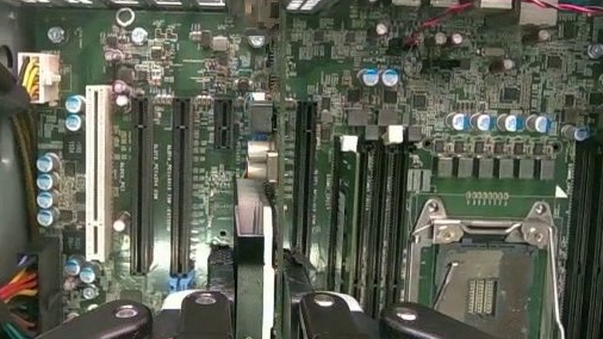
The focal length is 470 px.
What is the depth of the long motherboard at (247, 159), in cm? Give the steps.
Real size ≈ 27.4 cm
Edge pixels: (39, 143), (575, 185)
Apparent size = sqrt((575 - 39)^2 + (185 - 143)^2) = 538 px
Distance = focal length * real size / apparent size = 470 * 27.4 / 538 = 23.9 cm
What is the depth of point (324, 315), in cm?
9.9
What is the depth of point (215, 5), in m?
0.22
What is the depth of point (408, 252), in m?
0.24
